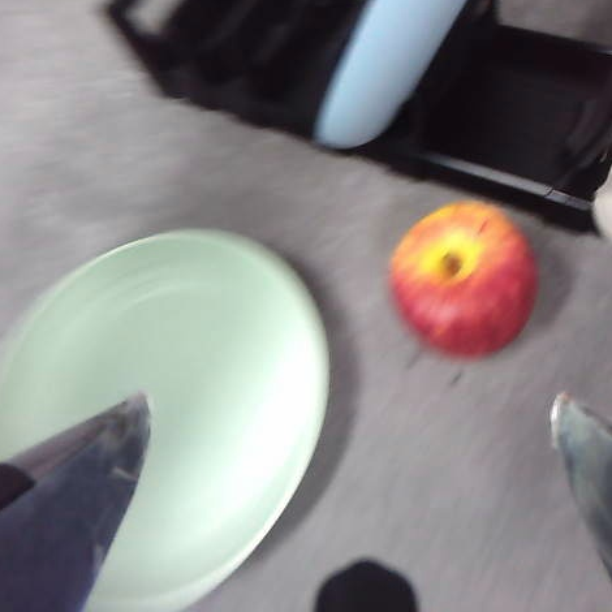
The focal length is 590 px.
Q1. Straight-line distance, gripper fingertips to the pale green plate at (197, 319)? Roughly is fine.
A1. 10 in.

Q2. How much more forward travel do the fingers need to be level with the apple at (464, 272)? Roughly is fine.
A2. 5 in.

Q3. Is the apple at (464, 272) right of the gripper or left of it?
A3. Right.

